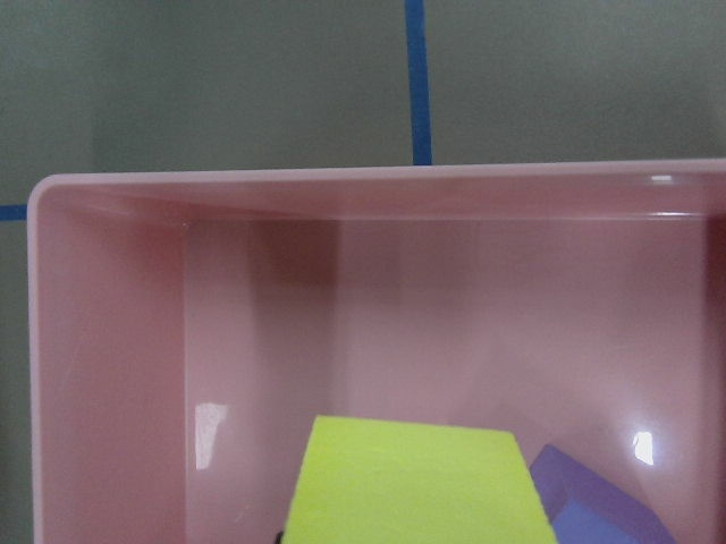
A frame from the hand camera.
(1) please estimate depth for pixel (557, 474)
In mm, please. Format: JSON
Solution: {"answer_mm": 235}
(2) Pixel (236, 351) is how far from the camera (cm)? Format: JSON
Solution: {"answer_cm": 30.2}
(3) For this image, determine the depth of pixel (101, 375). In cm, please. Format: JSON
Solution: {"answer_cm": 24.7}
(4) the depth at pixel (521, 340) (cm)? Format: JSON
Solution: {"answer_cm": 26.9}
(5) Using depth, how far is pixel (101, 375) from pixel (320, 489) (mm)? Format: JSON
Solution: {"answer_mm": 169}
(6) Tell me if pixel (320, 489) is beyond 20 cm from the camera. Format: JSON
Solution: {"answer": false}
